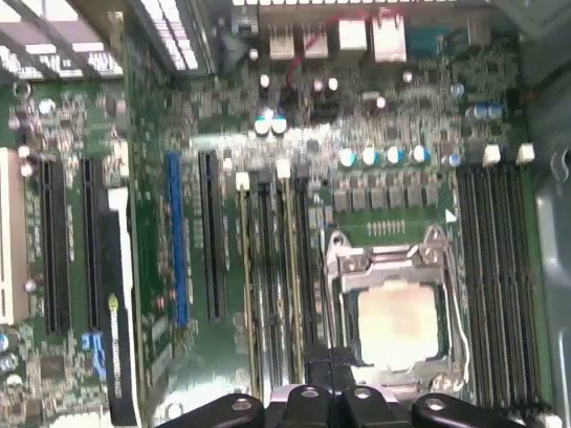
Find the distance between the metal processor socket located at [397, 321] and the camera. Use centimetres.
22
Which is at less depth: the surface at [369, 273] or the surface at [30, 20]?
surface at [30, 20]
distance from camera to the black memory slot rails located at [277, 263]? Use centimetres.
23
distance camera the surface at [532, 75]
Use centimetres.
23
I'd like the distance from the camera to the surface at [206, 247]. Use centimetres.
23
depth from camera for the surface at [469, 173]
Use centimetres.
23
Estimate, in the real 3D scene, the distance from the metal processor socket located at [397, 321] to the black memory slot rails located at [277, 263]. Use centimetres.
7
